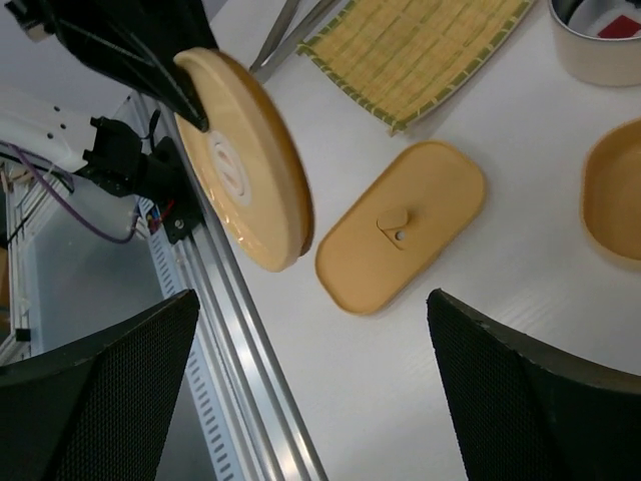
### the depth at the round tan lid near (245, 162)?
183 mm

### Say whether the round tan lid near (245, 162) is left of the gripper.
Yes

